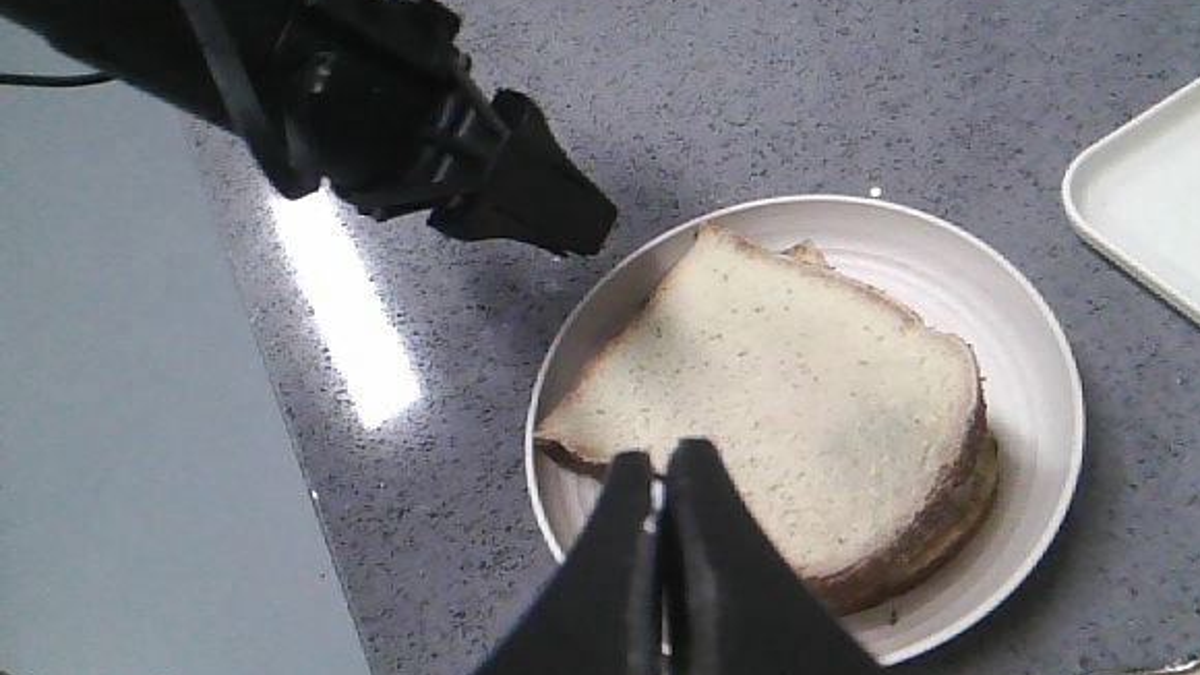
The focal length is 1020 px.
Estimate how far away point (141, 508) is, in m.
1.421
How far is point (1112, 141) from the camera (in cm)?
42.8
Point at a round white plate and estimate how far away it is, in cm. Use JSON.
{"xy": [936, 268], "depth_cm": 40.7}
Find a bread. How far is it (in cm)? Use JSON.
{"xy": [838, 408], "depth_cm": 33.1}
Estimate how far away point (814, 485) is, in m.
0.319
